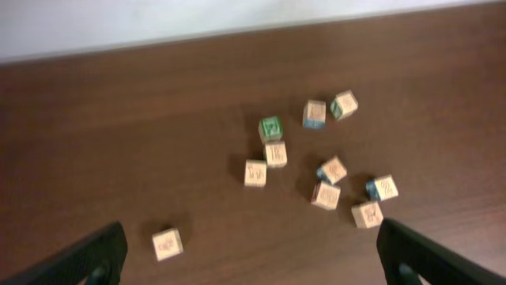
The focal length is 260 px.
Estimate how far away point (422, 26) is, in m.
0.529
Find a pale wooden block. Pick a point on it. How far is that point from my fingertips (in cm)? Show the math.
Where the fingertips would meet: at (251, 234), depth ≈ 9.5 cm
Pale wooden block: at (168, 244), depth ≈ 33.5 cm
Ahead = object depth − fingertip depth = 33.5 − 9.5 = 24.0 cm
Right of the fingertips ≈ -11.2 cm
Down from the fingertips ≈ 9.9 cm
Straight-line distance = √(ahead² + right² + down²) = √(24.0² + (-11.2)² + 9.9²) = 28.3 cm
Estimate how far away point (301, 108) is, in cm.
44.8
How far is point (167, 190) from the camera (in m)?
0.386
